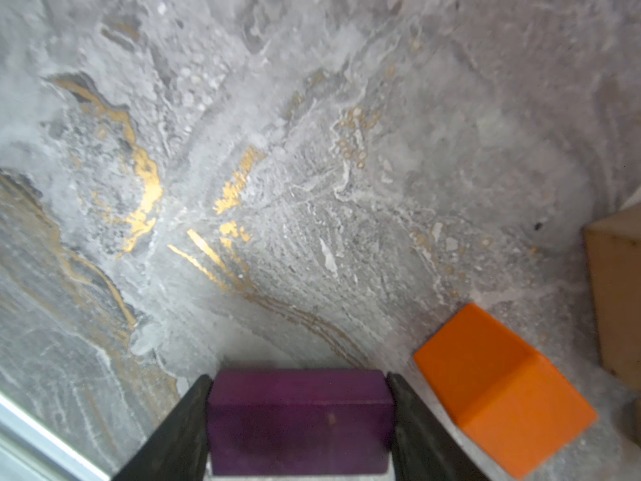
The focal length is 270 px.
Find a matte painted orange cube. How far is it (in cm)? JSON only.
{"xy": [495, 387], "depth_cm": 7.4}
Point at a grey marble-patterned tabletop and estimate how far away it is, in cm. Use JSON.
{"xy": [307, 124], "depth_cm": 8.3}
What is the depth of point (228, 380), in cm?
9.1
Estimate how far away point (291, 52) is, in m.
0.079
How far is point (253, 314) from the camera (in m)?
0.096
